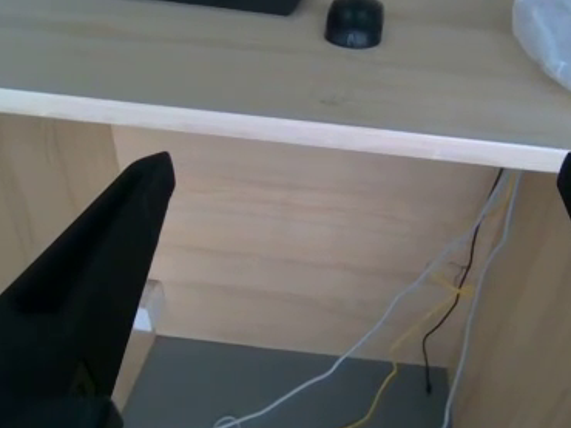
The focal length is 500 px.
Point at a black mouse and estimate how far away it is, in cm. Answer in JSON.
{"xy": [355, 17], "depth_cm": 42.8}
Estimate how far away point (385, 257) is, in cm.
101.3
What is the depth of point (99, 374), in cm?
8.7
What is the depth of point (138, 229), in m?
0.107
